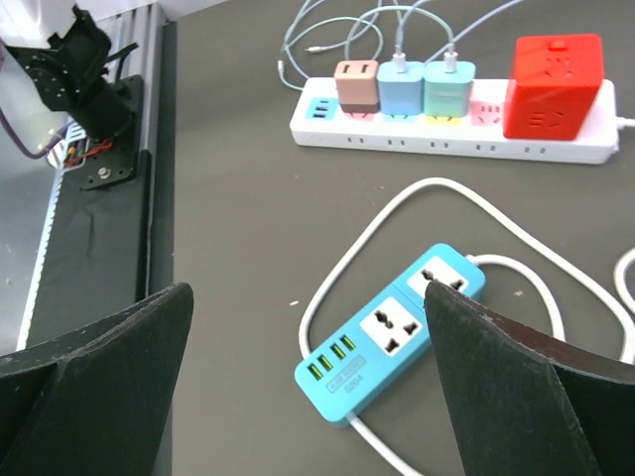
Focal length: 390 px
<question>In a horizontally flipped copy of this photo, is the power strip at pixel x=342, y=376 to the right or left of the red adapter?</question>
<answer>right</answer>
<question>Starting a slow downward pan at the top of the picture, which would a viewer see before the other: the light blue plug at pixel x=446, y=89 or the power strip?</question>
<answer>the light blue plug</answer>
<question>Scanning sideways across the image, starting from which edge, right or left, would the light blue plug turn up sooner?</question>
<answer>right</answer>
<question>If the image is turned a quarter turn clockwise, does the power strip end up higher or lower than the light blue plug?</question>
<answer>higher</answer>
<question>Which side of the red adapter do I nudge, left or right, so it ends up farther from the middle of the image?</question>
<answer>left</answer>
